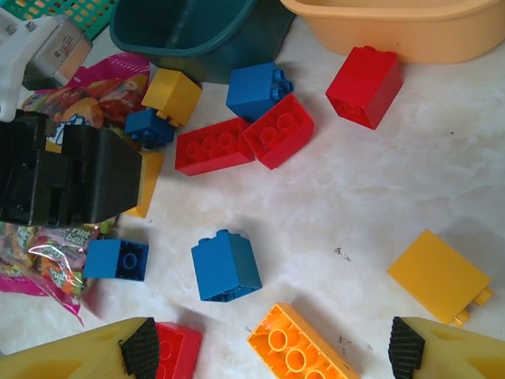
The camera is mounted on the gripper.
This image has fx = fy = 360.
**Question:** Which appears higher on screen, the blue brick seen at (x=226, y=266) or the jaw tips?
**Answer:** The blue brick seen at (x=226, y=266).

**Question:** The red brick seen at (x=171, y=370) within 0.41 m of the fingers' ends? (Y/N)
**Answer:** Y.

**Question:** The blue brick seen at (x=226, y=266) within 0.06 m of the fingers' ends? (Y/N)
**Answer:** N.

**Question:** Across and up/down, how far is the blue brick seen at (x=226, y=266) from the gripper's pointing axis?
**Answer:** 0.031 m left; 0.069 m down.

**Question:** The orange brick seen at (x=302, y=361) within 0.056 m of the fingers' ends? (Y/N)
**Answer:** N.

